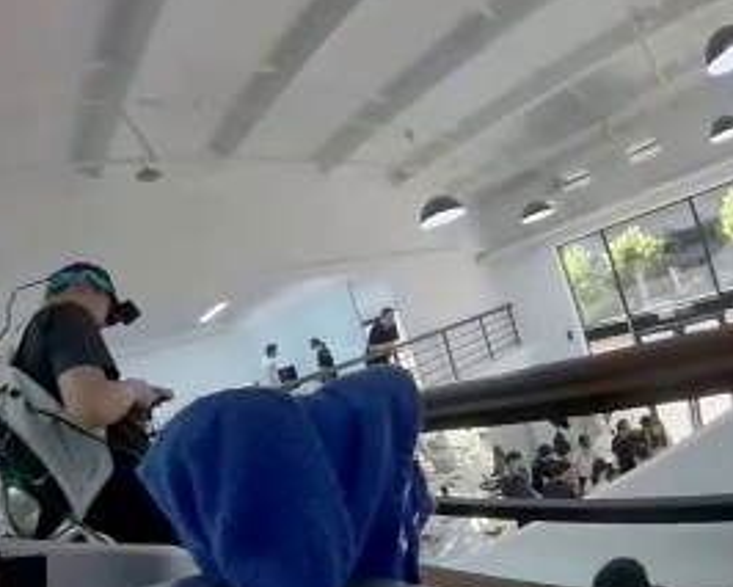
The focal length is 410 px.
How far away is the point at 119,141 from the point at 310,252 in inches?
96.29

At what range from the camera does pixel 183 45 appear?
111.50 inches

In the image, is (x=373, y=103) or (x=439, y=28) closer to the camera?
(x=439, y=28)

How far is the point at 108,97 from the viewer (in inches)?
108.71

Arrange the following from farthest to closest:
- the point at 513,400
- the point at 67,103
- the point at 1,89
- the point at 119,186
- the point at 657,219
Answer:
the point at 657,219 > the point at 119,186 > the point at 67,103 > the point at 1,89 > the point at 513,400

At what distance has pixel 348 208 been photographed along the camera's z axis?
5638mm

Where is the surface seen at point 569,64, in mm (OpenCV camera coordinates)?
(2248, -2562, 4349)

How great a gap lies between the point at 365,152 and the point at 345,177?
480 millimetres

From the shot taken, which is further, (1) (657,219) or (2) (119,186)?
(1) (657,219)

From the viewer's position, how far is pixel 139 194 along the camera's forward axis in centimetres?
379.3

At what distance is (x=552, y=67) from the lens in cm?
447.8

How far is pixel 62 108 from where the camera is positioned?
8.559ft

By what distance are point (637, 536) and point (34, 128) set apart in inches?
185.43

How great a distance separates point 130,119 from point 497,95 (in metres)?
3.99

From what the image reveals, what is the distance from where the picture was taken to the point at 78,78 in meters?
2.46

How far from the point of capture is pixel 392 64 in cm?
404.8

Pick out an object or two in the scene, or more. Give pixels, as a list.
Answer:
- cloth (282, 478)

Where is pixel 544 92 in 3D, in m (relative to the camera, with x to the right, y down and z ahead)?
(2.044, -2.332, 4.625)
